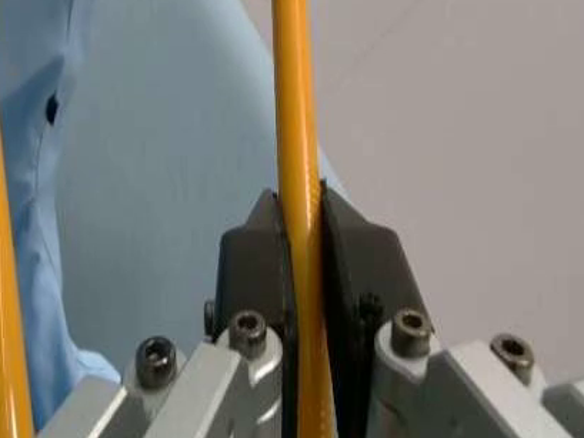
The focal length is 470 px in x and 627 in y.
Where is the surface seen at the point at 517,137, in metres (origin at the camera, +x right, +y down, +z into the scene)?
(0.257, -0.070, 0.550)

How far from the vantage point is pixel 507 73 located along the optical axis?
55.7 centimetres

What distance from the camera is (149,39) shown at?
58.0cm

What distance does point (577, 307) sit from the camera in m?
0.524

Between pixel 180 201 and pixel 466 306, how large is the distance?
0.348 m

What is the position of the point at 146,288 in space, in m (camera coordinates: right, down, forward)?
(-0.175, 0.062, 0.541)

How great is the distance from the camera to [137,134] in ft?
1.862

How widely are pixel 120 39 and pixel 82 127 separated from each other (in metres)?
0.100

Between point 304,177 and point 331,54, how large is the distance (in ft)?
1.695

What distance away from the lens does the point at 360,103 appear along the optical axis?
604 mm

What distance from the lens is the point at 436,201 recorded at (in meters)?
0.570

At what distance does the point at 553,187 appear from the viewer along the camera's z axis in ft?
1.763

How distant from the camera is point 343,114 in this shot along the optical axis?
61.0cm

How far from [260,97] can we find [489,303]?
12.65 inches

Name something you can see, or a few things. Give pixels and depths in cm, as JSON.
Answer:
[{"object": "orange bar", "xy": [292, 96], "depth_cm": 13.4}]
